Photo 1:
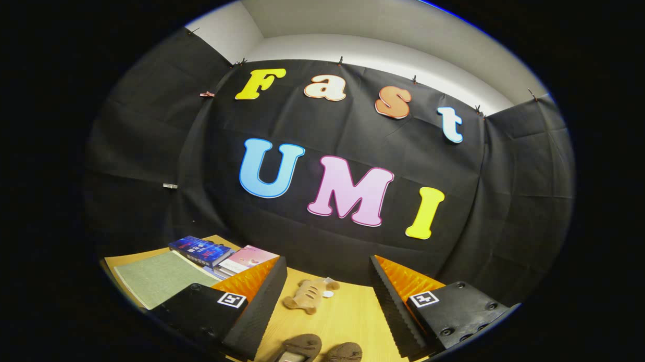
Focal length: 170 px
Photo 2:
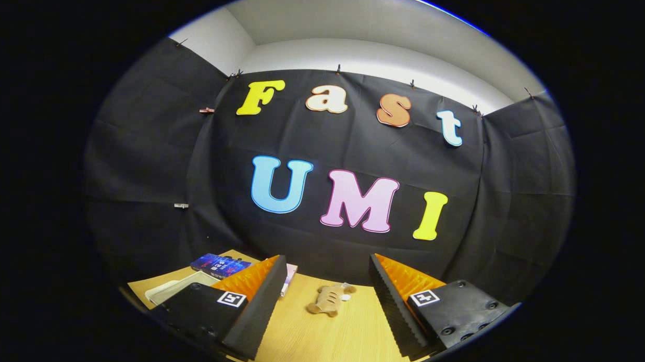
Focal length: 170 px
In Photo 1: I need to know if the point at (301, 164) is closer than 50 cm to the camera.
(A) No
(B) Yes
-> (A)
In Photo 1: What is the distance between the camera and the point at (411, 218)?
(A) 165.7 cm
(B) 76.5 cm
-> (B)
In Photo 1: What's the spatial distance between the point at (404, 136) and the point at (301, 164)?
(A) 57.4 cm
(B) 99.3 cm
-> (A)
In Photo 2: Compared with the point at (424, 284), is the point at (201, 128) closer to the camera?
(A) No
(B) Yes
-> (A)
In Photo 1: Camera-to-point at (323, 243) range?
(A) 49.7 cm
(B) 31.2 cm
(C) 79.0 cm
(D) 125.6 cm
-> (C)
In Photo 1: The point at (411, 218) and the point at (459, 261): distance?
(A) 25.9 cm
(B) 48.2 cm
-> (B)
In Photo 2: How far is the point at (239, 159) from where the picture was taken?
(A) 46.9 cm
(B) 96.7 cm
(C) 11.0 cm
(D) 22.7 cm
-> (B)
